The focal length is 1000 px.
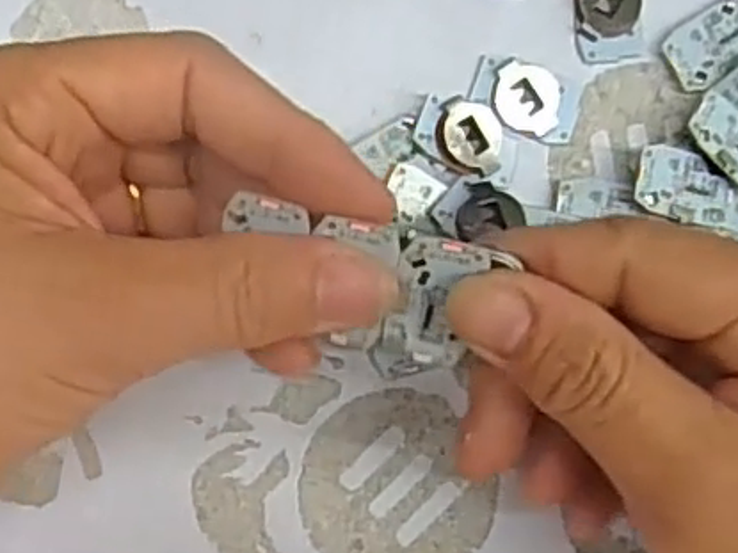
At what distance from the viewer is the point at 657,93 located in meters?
0.284

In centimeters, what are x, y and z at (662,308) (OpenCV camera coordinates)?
(5.6, 0.6, 19.2)

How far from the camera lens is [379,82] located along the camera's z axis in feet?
0.892

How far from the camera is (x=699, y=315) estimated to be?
19.0 cm

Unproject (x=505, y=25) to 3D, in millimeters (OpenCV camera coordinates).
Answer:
(37, -67, 276)

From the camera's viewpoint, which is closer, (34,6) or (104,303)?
(104,303)

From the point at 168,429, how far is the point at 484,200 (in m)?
0.102

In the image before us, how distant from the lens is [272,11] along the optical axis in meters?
0.268

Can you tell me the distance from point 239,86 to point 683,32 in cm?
14.7

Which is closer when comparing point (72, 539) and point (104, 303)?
point (104, 303)

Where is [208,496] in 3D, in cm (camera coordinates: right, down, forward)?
(-4.2, 5.9, 26.2)

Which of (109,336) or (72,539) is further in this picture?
(72,539)

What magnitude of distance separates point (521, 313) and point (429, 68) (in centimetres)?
10.2

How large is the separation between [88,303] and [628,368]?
10.0 cm

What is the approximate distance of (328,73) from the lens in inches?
10.62

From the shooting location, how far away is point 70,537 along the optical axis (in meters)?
0.255

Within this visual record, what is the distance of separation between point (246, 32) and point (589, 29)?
9.3cm

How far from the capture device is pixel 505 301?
0.195 meters

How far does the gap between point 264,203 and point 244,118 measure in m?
0.018

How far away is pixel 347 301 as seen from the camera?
0.194 meters

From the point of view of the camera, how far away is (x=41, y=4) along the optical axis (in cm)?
25.7
